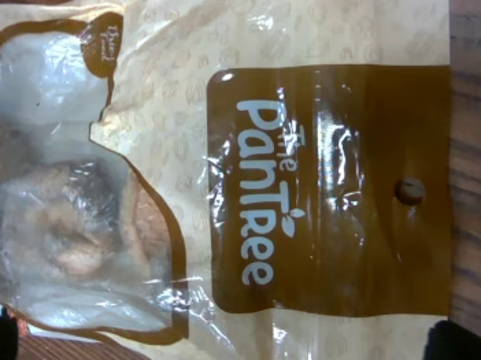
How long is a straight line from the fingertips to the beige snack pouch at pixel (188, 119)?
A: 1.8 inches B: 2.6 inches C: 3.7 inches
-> B
